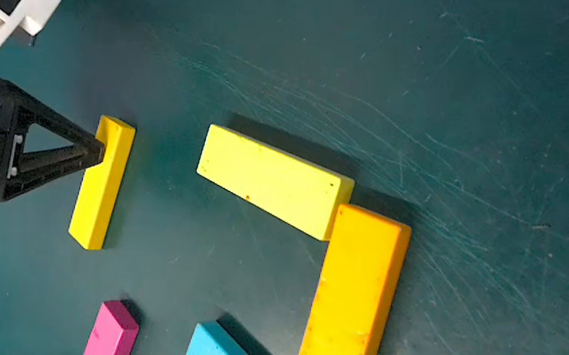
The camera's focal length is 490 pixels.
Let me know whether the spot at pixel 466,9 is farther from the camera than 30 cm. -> No.
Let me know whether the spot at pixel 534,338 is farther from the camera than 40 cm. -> No.
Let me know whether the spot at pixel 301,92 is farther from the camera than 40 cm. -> No.
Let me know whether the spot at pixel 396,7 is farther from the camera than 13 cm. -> Yes.
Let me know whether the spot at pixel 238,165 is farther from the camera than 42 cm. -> No.
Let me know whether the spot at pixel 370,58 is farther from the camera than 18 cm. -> Yes.
